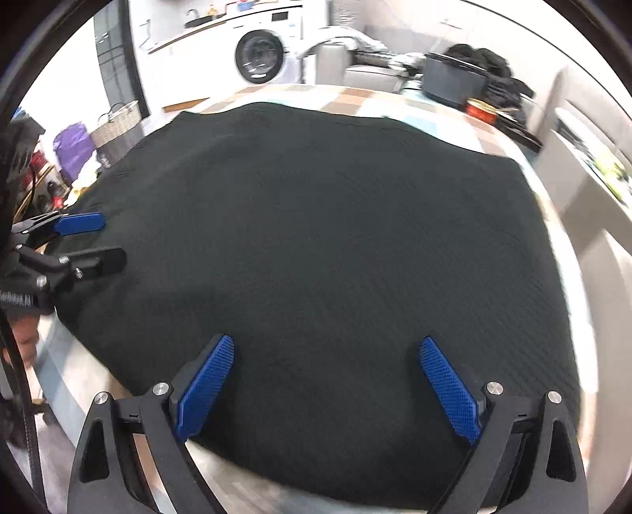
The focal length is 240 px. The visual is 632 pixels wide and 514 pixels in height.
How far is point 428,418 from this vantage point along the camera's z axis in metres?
0.099

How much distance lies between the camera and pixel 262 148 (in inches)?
9.60

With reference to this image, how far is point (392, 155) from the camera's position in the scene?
23.0 cm

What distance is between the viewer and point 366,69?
127.3cm

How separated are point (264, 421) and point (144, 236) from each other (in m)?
0.187

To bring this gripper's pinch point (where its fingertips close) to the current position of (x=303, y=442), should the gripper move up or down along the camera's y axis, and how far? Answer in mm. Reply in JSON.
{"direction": "down", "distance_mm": 47}

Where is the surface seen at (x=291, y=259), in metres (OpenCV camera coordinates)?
(-0.022, -0.008, 0.157)

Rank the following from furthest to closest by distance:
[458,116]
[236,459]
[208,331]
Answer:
1. [458,116]
2. [208,331]
3. [236,459]

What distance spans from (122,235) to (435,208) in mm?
298

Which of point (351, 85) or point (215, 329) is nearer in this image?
point (215, 329)

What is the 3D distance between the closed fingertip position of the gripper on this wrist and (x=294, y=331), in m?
0.018

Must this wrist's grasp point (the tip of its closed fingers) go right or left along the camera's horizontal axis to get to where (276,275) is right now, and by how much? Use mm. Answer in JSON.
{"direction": "left", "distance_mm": 32}

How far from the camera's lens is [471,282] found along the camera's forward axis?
0.466 feet

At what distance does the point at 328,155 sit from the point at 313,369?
0.205 meters

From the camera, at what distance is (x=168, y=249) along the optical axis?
0.164m

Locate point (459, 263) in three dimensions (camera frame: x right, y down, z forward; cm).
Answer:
(9.6, -0.6, 15.2)

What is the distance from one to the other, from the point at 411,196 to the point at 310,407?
0.584 ft

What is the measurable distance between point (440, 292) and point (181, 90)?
134.57 inches

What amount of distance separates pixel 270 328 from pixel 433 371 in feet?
0.291

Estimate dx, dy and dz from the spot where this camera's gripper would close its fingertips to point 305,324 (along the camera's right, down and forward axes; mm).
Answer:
(-12, -7, 2)

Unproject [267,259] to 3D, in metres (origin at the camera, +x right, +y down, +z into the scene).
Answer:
(-0.039, -0.008, 0.157)

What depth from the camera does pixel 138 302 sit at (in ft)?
0.455

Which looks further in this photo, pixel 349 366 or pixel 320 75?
pixel 320 75

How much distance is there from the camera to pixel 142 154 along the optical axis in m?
0.268

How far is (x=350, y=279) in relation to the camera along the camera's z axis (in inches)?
5.80

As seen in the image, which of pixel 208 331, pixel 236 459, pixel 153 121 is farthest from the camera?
pixel 153 121

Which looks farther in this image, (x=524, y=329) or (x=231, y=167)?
(x=231, y=167)
